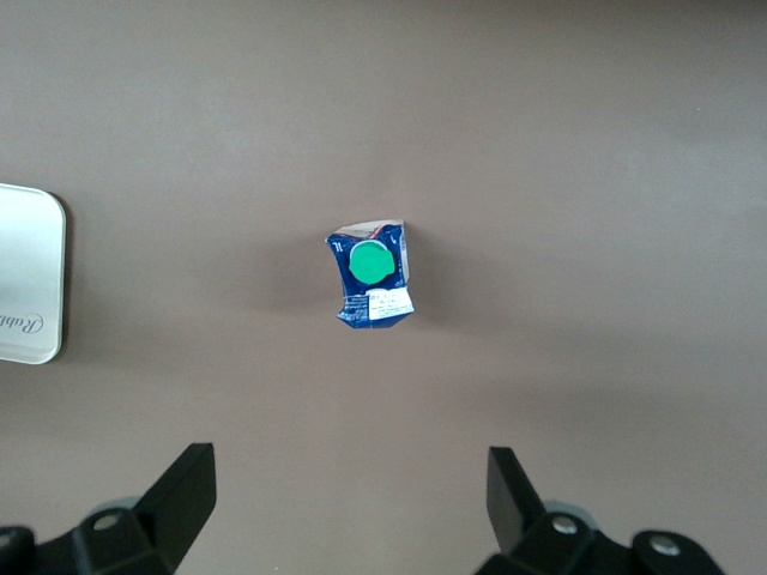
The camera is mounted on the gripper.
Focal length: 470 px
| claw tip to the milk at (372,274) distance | 8.1 inches |
